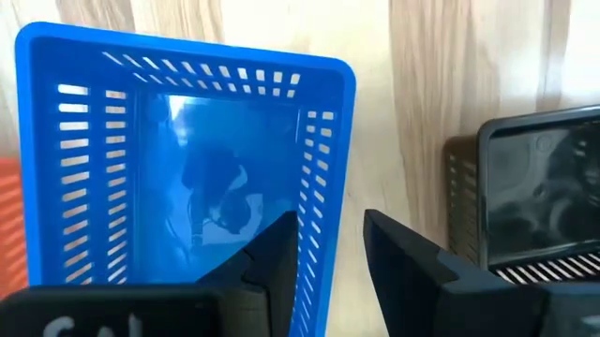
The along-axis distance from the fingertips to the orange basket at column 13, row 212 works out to 3.9 cm.
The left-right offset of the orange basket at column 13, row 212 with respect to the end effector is 15.7 cm to the left.
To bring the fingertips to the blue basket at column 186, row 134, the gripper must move 7.4 cm to the left, 1.8 cm up and 6.4 cm forward.
